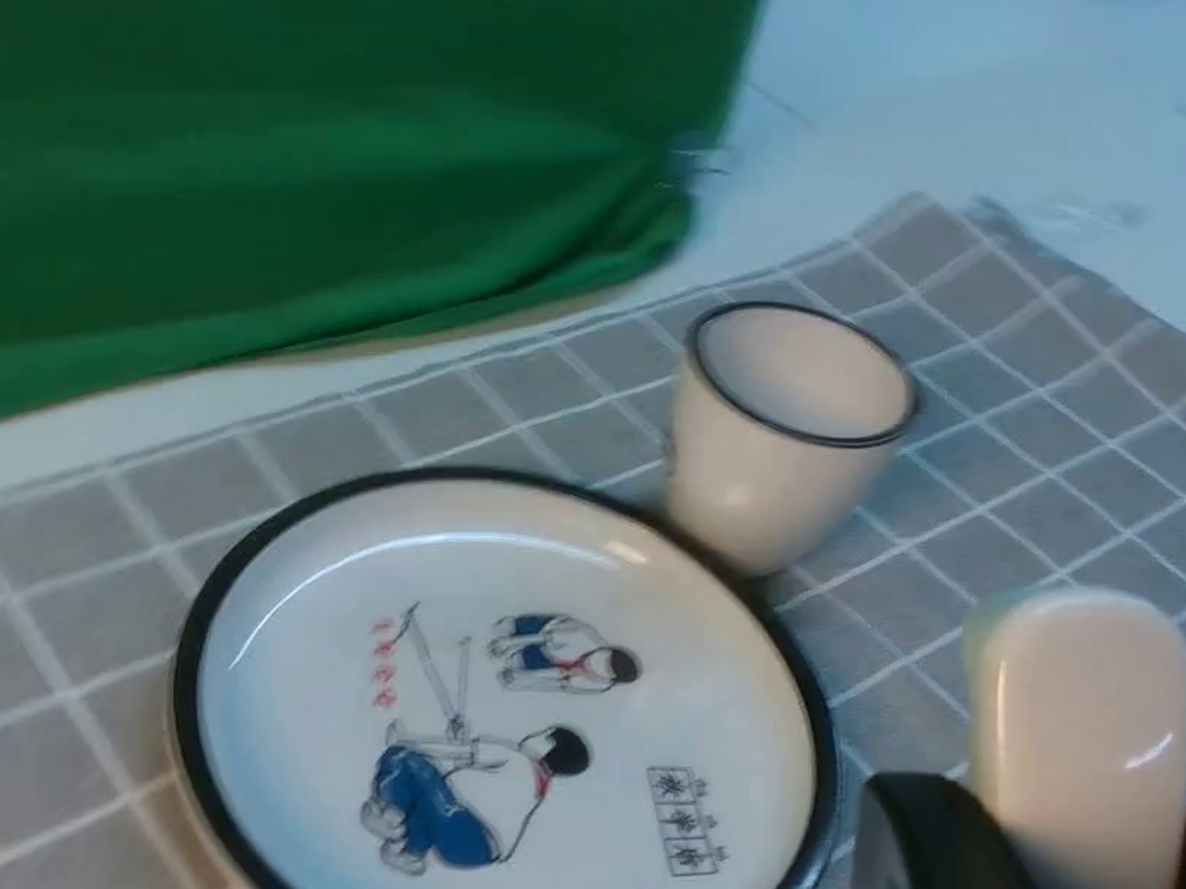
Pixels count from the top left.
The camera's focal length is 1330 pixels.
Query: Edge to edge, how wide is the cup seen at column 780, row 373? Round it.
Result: 7 cm
